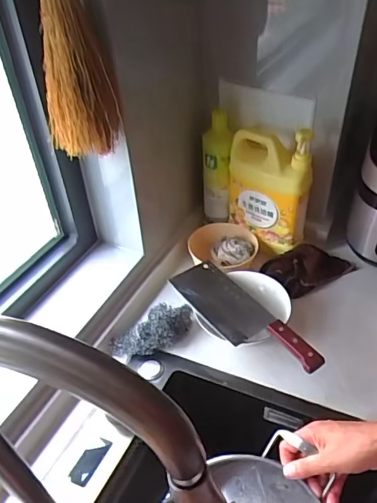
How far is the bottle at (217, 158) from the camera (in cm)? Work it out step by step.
Opposite edges: (218, 108), (212, 221)
Actual span ≈ 20.7 cm
Apparent span = √((218 − 212)² + (221 − 108)²) = 113 px
Focal length ≈ 460 px
Depth = focal length × actual span ÷ apparent span = 460 × 20.7 ÷ 113 = 84.3 cm
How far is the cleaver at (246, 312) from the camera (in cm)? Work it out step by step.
Opposite edges: (186, 270), (309, 373)
Actual span ≈ 24.4 cm
Apparent span = √((309 − 186)² + (373 − 270)²) = 160 px
Depth = focal length × actual span ÷ apparent span = 460 × 24.4 ÷ 160 = 70.2 cm
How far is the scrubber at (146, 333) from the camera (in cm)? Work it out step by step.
Opposite edges: (121, 357), (185, 304)
Actual span ≈ 12.9 cm
Apparent span = √((185 − 121)² + (357 − 304)²) = 83 px
Depth = focal length × actual span ÷ apparent span = 460 × 12.9 ÷ 83 = 71.5 cm
